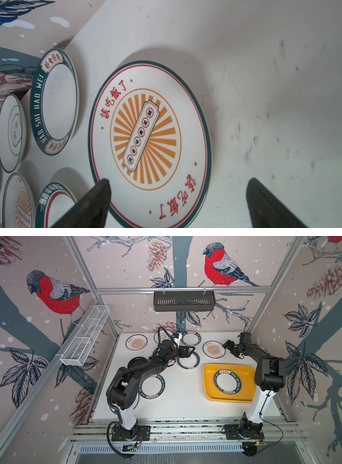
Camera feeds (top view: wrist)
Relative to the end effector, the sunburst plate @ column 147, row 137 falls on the left.
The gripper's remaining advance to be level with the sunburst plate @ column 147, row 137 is 89 millimetres.
